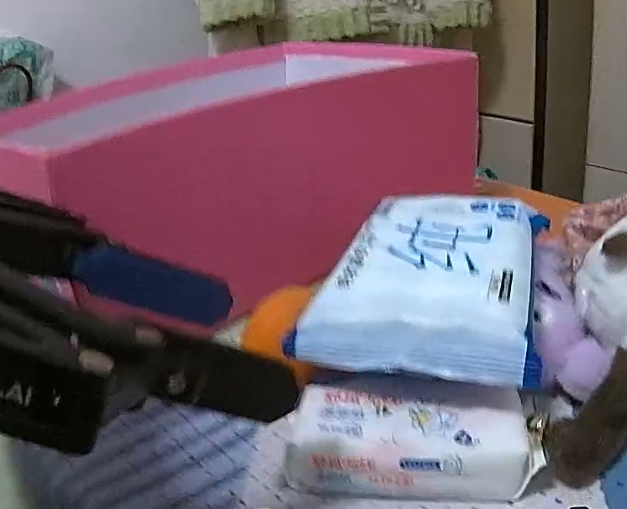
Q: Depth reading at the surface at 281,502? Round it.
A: 20 centimetres.
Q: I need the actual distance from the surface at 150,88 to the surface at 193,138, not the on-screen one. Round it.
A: 22 centimetres.
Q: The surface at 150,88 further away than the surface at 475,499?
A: Yes.
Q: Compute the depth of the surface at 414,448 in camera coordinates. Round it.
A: 19 centimetres.
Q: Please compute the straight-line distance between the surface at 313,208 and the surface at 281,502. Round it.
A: 17 centimetres.
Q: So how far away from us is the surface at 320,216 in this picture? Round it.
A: 34 centimetres.
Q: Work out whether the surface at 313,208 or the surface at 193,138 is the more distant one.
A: The surface at 313,208.
